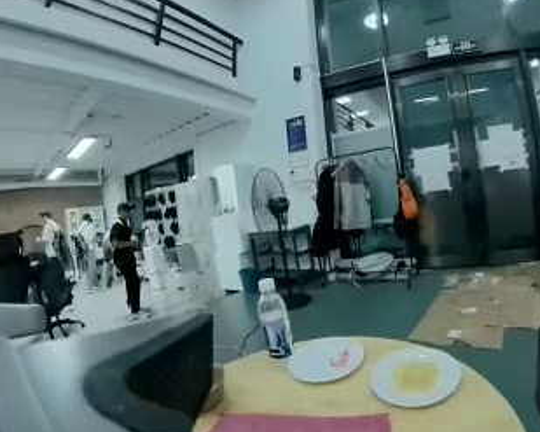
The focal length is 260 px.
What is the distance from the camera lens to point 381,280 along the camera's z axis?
9.553ft

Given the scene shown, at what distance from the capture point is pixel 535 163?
1.863 meters

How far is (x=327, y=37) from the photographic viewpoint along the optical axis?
3.443 metres

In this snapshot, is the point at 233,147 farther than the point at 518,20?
Yes

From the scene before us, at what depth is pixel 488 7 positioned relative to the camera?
191.9cm

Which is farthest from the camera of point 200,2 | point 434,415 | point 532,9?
point 200,2

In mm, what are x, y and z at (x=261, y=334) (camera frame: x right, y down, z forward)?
(-116, 1020, 2282)

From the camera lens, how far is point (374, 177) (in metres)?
3.065

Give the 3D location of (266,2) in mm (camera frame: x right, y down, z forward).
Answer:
(-315, -3362, 3619)

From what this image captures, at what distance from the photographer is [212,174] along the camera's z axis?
4.064m

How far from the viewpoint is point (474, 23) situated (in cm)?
208.2

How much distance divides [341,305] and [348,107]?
2.549 metres

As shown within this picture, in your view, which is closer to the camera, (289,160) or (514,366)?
(514,366)

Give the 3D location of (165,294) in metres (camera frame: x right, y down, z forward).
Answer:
(-1.909, 1.379, 4.881)

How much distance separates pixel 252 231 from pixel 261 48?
2.741 meters

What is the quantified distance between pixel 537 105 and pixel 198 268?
17.031 feet

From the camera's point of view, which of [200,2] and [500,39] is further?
[200,2]

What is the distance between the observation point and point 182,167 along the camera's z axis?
5605mm

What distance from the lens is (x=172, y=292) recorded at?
15.755 feet

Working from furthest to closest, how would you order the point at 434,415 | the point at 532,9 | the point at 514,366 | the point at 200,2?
the point at 200,2
the point at 532,9
the point at 514,366
the point at 434,415

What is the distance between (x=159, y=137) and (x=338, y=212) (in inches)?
157.40

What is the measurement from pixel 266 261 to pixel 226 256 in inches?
21.86

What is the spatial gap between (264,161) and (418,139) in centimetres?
214.4
